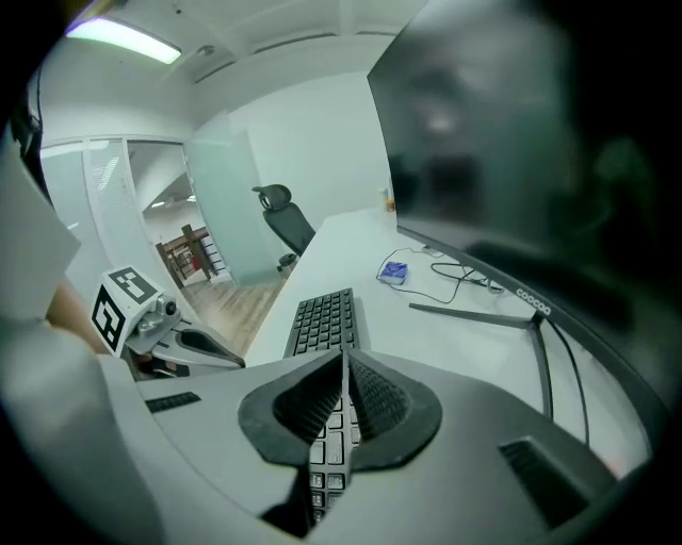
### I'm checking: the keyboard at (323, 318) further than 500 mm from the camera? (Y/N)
N

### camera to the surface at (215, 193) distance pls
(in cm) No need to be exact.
about 174 cm

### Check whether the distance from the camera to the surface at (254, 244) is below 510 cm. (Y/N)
Y

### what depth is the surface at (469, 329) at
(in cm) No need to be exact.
about 21 cm

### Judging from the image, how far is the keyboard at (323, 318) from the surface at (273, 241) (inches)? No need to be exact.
about 88 in

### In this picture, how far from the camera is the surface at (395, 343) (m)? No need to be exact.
about 0.24 m

